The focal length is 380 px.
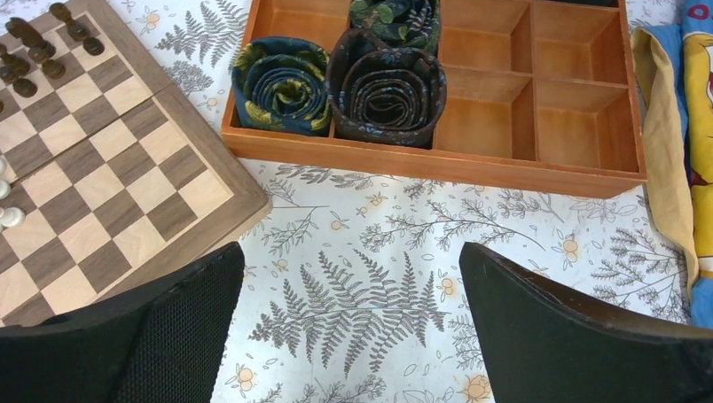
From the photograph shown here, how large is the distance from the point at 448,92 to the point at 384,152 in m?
0.111

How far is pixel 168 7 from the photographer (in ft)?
1.313

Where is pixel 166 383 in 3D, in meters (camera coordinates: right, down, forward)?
(-0.045, 0.043, 0.089)

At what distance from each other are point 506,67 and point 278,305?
317 mm

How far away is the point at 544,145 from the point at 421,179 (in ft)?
0.403

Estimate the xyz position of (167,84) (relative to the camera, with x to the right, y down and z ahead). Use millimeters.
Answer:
(-170, -105, 342)

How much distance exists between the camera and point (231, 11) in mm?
402

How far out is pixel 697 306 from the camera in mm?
314

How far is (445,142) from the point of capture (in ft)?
1.176

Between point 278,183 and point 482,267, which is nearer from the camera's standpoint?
point 482,267

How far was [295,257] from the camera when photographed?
326 millimetres

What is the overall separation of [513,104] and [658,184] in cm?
14.6

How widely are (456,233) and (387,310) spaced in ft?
0.298

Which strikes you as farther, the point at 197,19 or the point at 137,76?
the point at 197,19

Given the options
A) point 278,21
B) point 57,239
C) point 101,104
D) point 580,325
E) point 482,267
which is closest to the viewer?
point 580,325

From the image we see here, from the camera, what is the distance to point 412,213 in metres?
0.341

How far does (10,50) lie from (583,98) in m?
0.528

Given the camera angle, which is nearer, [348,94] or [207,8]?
[348,94]

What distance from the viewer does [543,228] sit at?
34.2 centimetres

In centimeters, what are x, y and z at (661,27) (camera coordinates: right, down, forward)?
(31.6, -18.0, 39.7)

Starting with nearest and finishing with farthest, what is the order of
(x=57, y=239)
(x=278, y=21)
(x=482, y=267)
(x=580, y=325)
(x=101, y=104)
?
1. (x=580, y=325)
2. (x=482, y=267)
3. (x=57, y=239)
4. (x=101, y=104)
5. (x=278, y=21)

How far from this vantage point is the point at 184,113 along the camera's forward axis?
0.334m

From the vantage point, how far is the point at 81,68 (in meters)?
0.344
